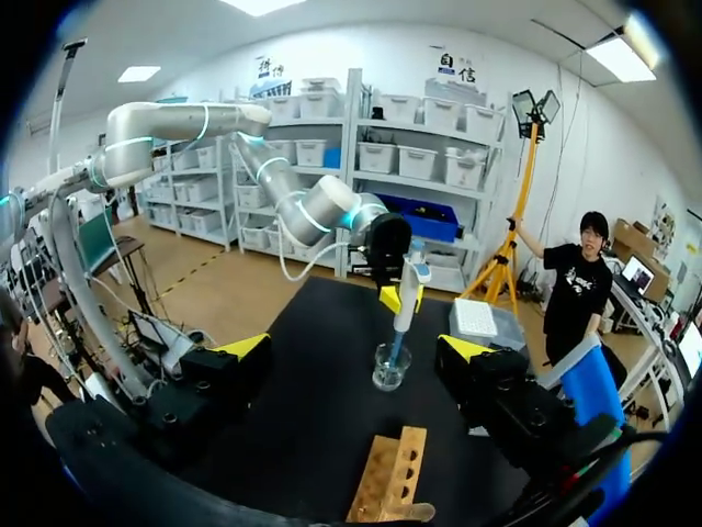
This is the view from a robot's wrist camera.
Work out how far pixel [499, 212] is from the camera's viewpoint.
193.8 cm

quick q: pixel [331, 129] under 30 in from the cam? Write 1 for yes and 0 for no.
0

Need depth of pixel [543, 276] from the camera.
197.9 cm

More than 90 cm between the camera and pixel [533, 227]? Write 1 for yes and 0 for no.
1

